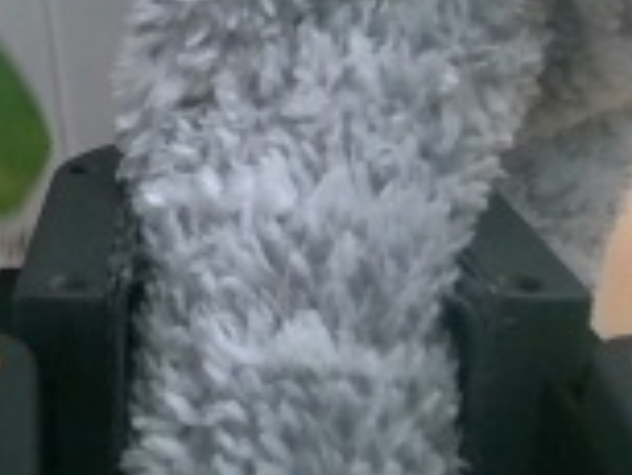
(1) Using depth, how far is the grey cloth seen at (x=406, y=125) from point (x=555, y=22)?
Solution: About 0.019 m
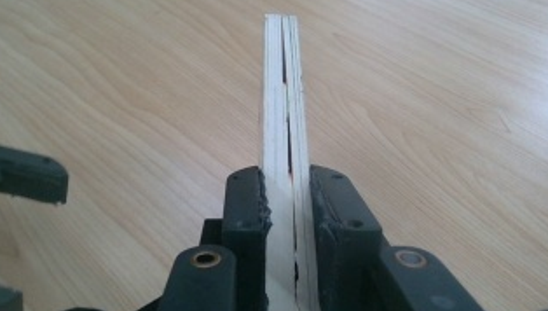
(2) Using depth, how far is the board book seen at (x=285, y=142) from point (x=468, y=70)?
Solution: About 0.248 m
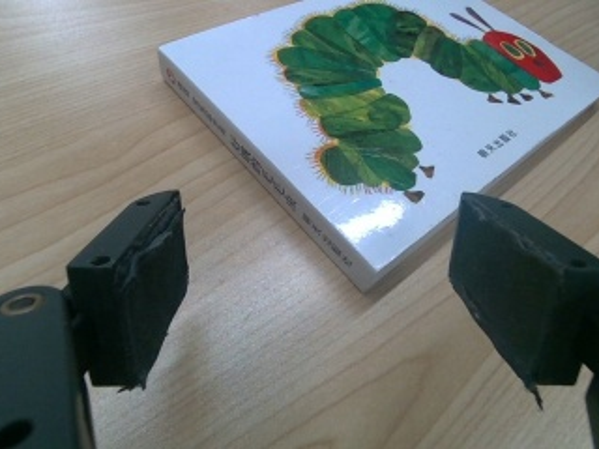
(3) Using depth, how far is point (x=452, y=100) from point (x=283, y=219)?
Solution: About 0.091 m
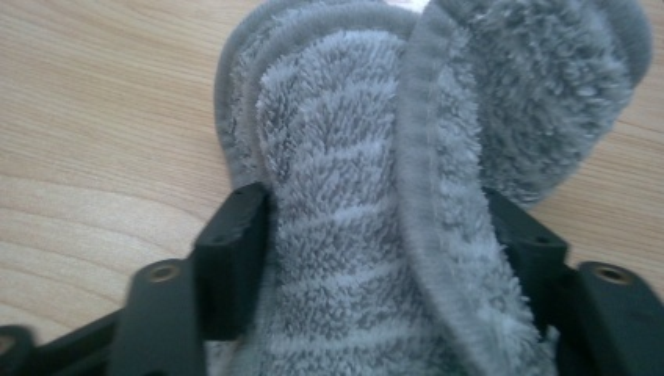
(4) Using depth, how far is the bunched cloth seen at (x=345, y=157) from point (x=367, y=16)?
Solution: About 0.036 m
